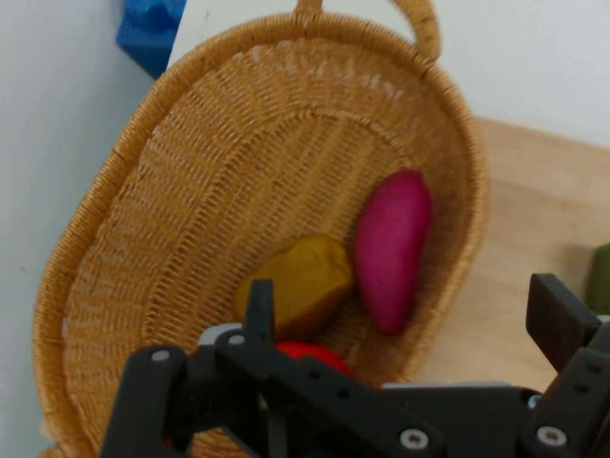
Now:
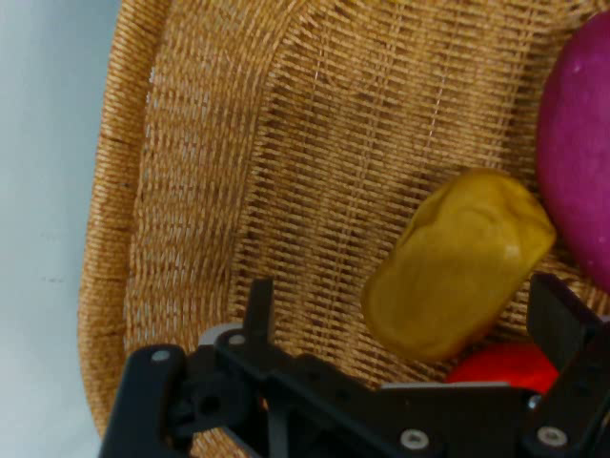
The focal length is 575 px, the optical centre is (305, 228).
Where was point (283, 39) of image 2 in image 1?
[241, 139]
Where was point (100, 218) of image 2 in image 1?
[90, 197]
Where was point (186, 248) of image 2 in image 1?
[135, 244]
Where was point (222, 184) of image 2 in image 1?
[174, 212]
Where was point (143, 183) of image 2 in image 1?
[124, 189]
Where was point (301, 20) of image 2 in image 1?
[255, 132]
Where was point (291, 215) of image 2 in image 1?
[211, 243]
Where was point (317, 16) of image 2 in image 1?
[265, 132]
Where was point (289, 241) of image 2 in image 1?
[204, 260]
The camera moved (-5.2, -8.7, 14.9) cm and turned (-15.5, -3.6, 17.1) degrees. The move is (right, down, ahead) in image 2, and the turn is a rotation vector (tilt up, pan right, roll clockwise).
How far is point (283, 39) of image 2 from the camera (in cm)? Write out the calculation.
Same point in image 1: (241, 139)
Lens distortion: small
Without the rotation = (241, 139) rotated by (15.5, 3.6, -17.1) degrees = (224, -8)
Disparity in x = 224 − 283 = -59 px
Pixels from centre = 224 − 305 = -81 px
Depth = (focal length × move right − pixels from centre × move ahead) ÷ disparity = (575 × (-5.2) − (-81) × 14.9) ÷ (-59) = (-2990 − (-1206.9)) ÷ (-59) = -1783.1 ÷ (-59) = 30.2 cm
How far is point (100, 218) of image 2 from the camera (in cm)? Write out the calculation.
Same point in image 1: (90, 197)
Lens distortion: small
Without the rotation = (90, 197) rotated by (15.5, 3.6, -17.1) degrees = (100, 102)
Disparity in y = 102 − 218 = -116 px
Pixels from centre = 102 − 228 = -126 px
Depth = (focal length × move down − pixels from centre × move ahead) ÷ disparity = (575 × (-8.7) − (-126) × 14.9) ÷ (-116) = (-5002.5 − (-1877.4)) ÷ (-116) = -3125.1 ÷ (-116) = 26.9 cm
